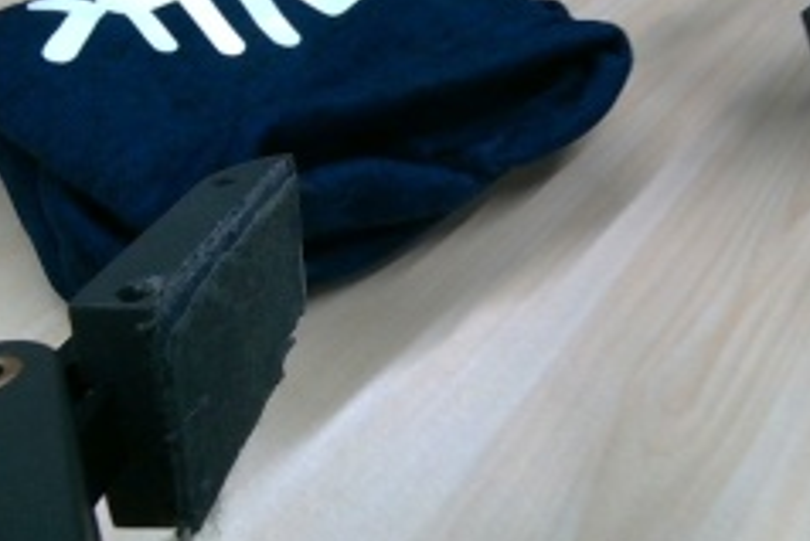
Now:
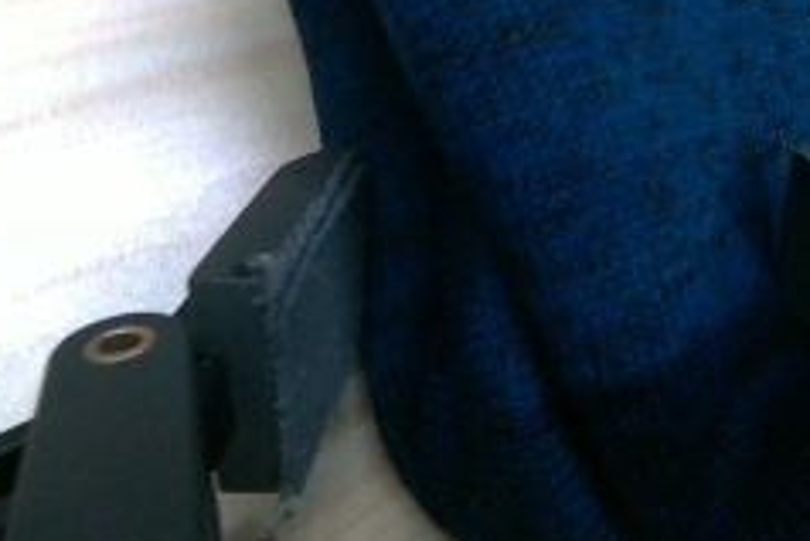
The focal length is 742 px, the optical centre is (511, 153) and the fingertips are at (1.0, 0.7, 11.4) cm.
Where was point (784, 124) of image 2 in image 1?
[204, 90]
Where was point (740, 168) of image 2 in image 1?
[172, 104]
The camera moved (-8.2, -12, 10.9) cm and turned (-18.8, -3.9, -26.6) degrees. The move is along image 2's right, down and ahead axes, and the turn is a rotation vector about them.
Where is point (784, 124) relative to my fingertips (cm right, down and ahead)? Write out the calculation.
In image 1: (204, 90)
Lens distortion: small
Without the rotation = (204, 90) rotated by (18.8, 3.9, 26.6) degrees = (353, -296)
Shift in x = 353 - 784 = -431 px
Pixels from centre = 353 - 511 = -158 px
Depth = (focal length * move right - pixels from centre * move ahead) / shift = (742 * (-8.2) - (-158) * 10.9) / (-431) = (-6084.4 - (-1722.2)) / (-431) = -4362.2 / (-431) = 10.1 cm
Right of the camera = (x - centre x) * depth / focal length = (784 - 511) * 10.1 / 742 = 3.7 cm
Down from the camera = (y - centre y) * depth / focal length = (124 - 153) * 10.1 / 742 = -0.4 cm
Offset = (right, down, depth) - fingertips = (3.7, -0.4, 10.1) - (1.0, 0.7, 11.4) = (2.7, -1.1, -1.3) cm
If I closed now, would that point be between the fingertips? maybe
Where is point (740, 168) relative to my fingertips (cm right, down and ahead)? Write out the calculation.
In image 1: (172, 104)
Lens distortion: small
Without the rotation = (172, 104) rotated by (18.8, 3.9, 26.6) degrees = (316, -296)
Shift in y = -296 - 168 = -464 px
Pixels from centre = -296 - 153 = -449 px
Depth = (focal length * move down - pixels from centre * move ahead) / shift = (742 * (-12) - (-449) * 10.9) / (-464) = (-8904 - (-4894.1)) / (-464) = -4009.9 / (-464) = 8.6 cm
Right of the camera = (x - centre x) * depth / focal length = (740 - 511) * 8.6 / 742 = 2.7 cm
Down from the camera = (y - centre y) * depth / focal length = (168 - 153) * 8.6 / 742 = 0.2 cm
Offset = (right, down, depth) - fingertips = (2.7, 0.2, 8.6) - (1.0, 0.7, 11.4) = (1.7, -0.5, -2.8) cm
If I closed now, would that point be between the fingertips? maybe
